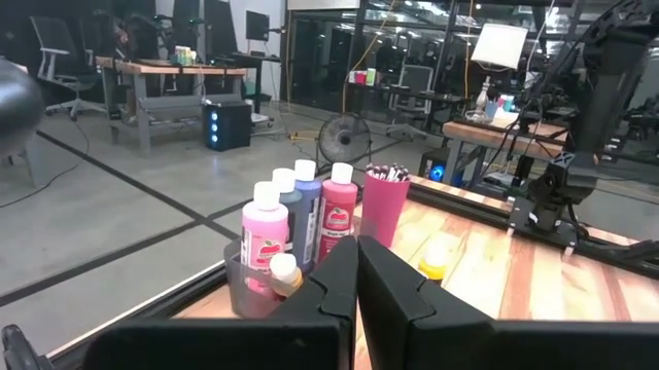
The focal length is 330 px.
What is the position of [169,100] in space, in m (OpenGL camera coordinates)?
(-1.597, 0.869, -3.266)

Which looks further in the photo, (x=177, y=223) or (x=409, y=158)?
(x=409, y=158)

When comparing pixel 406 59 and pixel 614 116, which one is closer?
pixel 614 116

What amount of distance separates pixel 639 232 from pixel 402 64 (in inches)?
128.61

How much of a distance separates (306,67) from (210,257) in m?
4.20

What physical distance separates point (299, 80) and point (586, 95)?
521.6 cm

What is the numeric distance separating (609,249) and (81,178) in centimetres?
320.1

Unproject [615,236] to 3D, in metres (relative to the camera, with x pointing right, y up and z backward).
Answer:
(0.620, -0.107, -0.720)

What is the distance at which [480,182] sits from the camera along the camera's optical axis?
2.88 meters

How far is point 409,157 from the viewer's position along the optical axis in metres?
4.05

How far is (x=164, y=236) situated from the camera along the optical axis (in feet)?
6.61

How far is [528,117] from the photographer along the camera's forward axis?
1.90 m

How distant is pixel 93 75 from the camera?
155.16 inches

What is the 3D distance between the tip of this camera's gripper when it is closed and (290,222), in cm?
30.6

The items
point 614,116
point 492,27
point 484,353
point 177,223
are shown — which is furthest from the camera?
point 177,223

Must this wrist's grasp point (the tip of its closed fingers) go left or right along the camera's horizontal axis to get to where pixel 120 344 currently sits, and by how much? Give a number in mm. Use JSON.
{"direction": "left", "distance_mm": 32}

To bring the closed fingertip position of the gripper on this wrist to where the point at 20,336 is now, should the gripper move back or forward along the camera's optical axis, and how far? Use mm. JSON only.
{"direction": "forward", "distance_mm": 194}

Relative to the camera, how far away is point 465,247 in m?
0.63

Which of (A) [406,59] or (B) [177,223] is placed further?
(A) [406,59]

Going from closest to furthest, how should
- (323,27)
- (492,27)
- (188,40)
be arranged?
1. (492,27)
2. (188,40)
3. (323,27)

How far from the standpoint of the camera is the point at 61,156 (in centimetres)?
294.5

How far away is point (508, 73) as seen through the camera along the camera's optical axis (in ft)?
6.30

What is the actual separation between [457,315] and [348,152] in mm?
3439

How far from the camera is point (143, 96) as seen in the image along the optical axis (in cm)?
303.5

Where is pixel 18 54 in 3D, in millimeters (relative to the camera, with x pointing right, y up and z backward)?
(-3367, 1434, -3553)

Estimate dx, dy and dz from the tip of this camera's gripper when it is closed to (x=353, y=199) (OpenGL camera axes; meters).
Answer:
(0.020, 0.003, -0.347)

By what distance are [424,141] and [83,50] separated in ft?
14.72
